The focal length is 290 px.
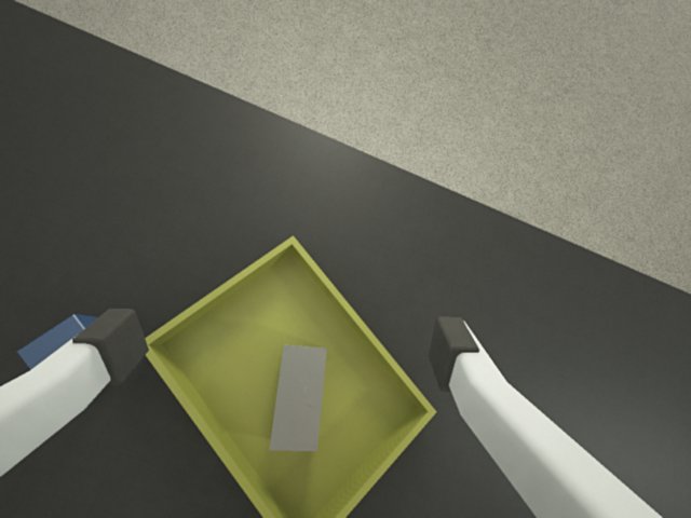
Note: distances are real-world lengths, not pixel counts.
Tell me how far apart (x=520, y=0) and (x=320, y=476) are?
2.756 m

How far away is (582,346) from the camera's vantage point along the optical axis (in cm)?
32.6

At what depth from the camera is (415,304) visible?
301 mm

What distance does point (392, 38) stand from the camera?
61.93 inches

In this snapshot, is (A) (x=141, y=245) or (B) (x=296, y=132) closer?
(A) (x=141, y=245)

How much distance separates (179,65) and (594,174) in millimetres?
2156

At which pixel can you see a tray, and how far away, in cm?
(242, 377), 24.9 cm

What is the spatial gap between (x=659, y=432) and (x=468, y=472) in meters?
0.235

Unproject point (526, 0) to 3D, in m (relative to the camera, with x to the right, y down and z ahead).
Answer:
(1.188, -1.699, 1.907)

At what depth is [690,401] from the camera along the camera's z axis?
335 millimetres

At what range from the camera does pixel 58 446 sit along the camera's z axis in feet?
0.708

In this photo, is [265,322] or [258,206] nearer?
[265,322]

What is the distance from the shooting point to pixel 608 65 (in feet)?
6.212

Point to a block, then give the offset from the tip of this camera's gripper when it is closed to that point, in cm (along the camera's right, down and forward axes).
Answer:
[298, 399], offset (-1.9, 8.7, 13.5)

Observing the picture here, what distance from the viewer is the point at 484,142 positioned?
1501 mm

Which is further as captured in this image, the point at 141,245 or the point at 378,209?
the point at 378,209

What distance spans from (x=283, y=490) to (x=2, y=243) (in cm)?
31.0

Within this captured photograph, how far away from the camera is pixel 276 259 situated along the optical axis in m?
0.273

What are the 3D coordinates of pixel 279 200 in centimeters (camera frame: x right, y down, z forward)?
(-6.9, -6.1, 30.2)
